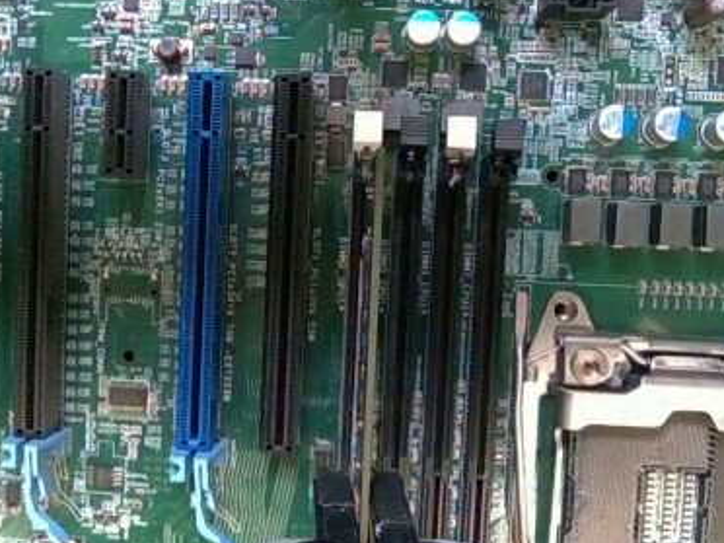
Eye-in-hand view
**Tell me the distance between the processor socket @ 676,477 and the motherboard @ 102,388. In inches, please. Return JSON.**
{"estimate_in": 5.6}

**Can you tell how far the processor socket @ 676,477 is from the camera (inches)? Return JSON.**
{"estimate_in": 7.5}

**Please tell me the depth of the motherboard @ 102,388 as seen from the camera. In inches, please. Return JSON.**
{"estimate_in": 7.4}

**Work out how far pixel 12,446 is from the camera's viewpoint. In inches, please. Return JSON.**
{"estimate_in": 6.8}

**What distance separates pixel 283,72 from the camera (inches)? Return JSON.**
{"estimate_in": 7.4}

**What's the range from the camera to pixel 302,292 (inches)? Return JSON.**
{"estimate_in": 7.3}

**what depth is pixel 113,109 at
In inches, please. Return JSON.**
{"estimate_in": 7.0}

